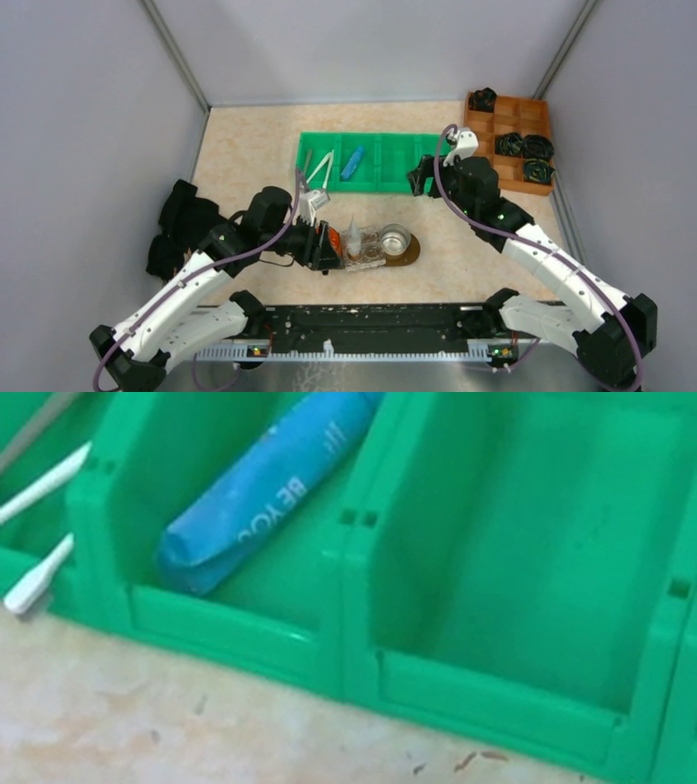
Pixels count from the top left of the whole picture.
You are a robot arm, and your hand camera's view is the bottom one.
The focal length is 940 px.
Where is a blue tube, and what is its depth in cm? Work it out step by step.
Position in the image: (280, 464)
Edges: (253, 441), (307, 495)
Size in the image = sqrt((307 - 253)^2 + (495 - 441)^2) = 76 px
Real size ≈ 3.3 cm
Distance = focal length * real size / size in the image = 940 * 3.3 / 76 = 40.8 cm
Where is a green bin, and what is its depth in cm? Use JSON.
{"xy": [572, 713], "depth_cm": 32.9}
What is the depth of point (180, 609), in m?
0.39
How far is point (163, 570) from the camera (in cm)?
41.4
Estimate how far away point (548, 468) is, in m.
0.41
